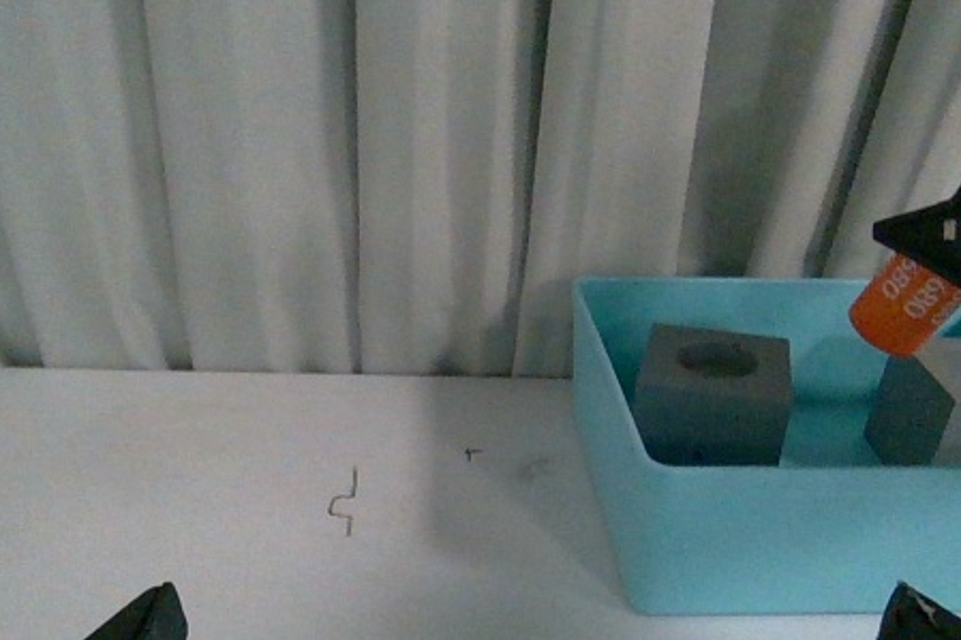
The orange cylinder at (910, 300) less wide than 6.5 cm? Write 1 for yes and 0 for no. 1
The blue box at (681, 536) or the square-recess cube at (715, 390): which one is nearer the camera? The blue box
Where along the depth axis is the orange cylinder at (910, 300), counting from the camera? 41.4 cm
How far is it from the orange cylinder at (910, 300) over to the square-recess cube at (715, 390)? 11.6 cm
